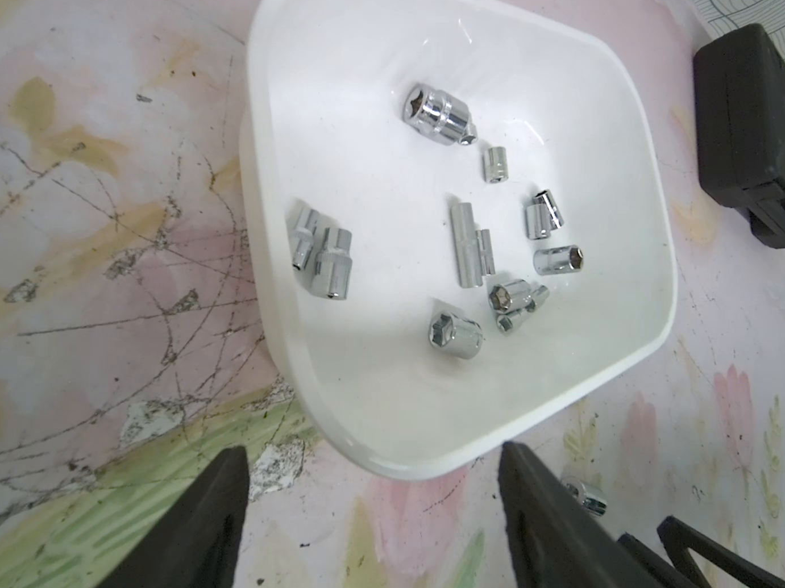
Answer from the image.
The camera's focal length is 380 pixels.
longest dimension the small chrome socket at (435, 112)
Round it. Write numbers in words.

Five centimetres.

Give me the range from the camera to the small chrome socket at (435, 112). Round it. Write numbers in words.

Twenty-one centimetres.

